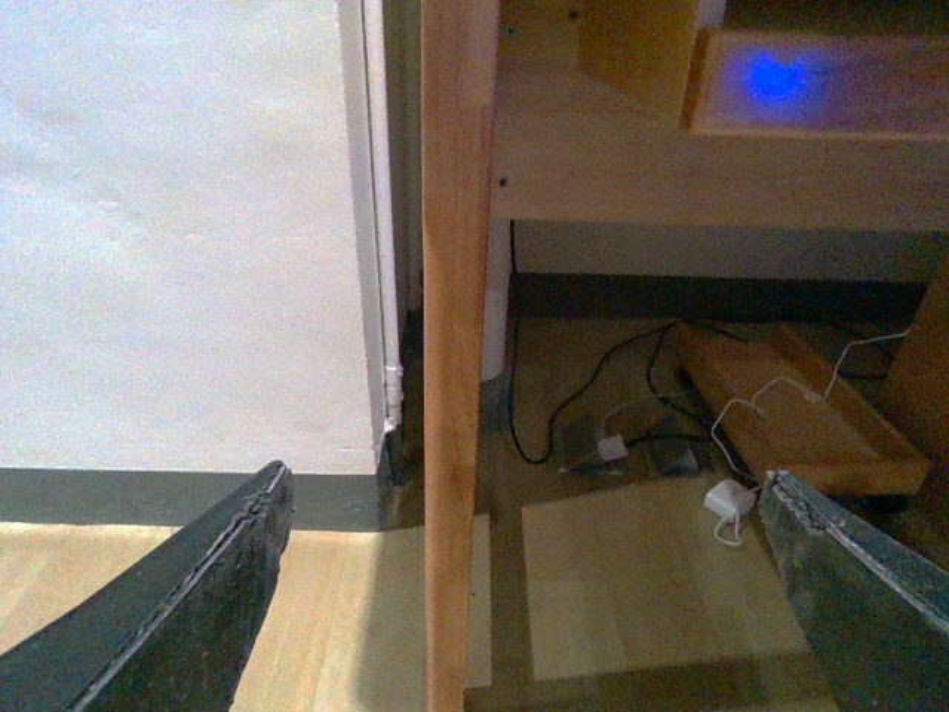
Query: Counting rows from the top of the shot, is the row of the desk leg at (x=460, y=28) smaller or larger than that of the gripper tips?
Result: smaller
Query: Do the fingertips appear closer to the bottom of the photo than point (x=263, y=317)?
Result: yes
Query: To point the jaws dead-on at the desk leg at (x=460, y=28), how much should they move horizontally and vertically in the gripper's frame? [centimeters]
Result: left 1.5 cm / up 6.8 cm
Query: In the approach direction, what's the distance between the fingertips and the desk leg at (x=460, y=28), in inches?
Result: approximately 9.1 in
